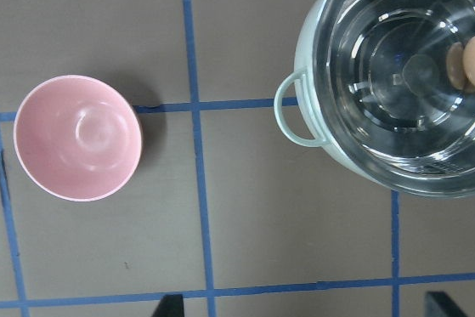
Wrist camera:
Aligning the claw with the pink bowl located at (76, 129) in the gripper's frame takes twenty-four centimetres to the left and six centimetres up.
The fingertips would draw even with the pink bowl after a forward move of thirty-one centimetres.
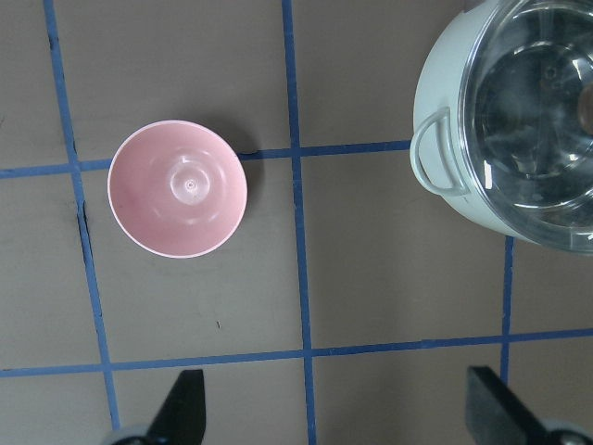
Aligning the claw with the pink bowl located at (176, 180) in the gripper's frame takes fourteen centimetres to the left and seven centimetres up.
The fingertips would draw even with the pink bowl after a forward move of thirty-one centimetres.
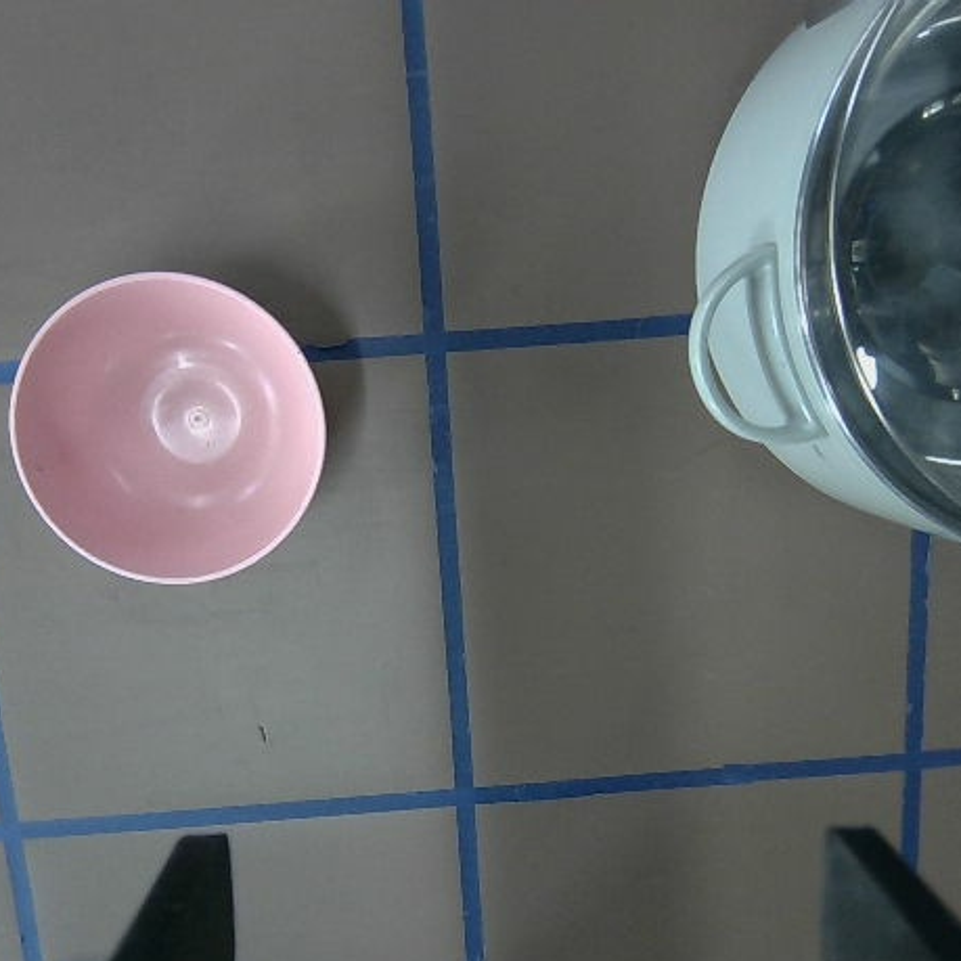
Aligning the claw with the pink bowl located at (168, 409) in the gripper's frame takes fourteen centimetres to the left and seven centimetres up.
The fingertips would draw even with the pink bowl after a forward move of thirty-one centimetres.
